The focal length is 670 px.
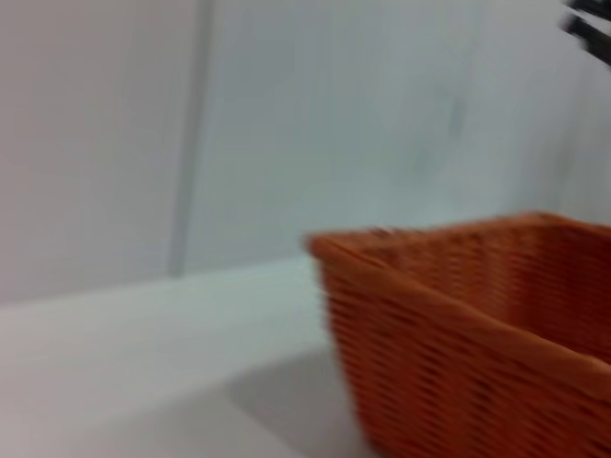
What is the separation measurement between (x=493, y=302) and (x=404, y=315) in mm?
207

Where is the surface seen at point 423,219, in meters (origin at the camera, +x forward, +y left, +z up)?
(0.797, -0.140, 0.012)

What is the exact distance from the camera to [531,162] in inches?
37.60

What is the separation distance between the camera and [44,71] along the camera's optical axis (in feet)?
1.340

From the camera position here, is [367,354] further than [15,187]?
No

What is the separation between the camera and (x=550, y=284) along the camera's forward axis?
1.683 ft

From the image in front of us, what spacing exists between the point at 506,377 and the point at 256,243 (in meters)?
0.360

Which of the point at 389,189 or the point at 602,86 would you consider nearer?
the point at 389,189

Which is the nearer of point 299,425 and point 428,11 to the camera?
point 299,425

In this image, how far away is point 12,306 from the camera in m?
0.448

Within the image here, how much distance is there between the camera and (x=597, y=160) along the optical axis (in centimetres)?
113.2

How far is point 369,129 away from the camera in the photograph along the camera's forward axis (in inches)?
26.16

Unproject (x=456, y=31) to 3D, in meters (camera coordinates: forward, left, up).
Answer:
(0.710, -0.158, 0.209)

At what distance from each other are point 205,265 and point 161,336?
0.125 m

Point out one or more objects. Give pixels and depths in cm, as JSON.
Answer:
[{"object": "grey wall", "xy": [326, 98], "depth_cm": 60.2}, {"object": "orange basket", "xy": [491, 340], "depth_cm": 26.8}, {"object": "white tabletop", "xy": [108, 385], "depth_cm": 38.2}]

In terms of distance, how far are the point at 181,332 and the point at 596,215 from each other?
973mm

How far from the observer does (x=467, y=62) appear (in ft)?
2.454

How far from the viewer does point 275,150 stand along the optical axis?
578 millimetres
